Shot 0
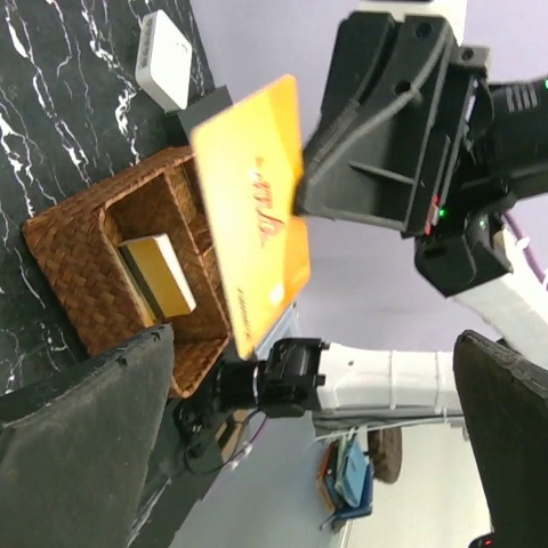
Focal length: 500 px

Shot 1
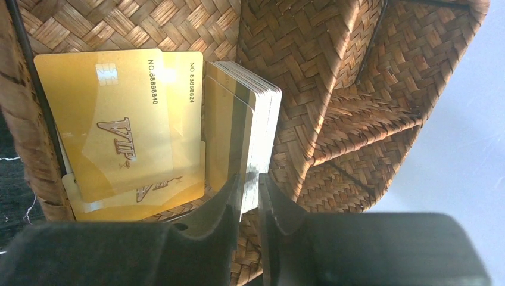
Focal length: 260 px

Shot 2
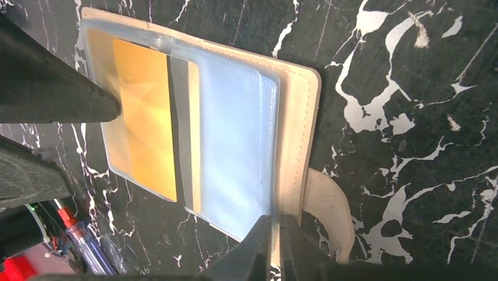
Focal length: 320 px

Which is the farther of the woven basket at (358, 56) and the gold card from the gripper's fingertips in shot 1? The woven basket.
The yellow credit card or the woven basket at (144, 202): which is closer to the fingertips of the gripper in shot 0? The yellow credit card.
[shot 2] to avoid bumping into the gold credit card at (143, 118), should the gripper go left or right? Right.
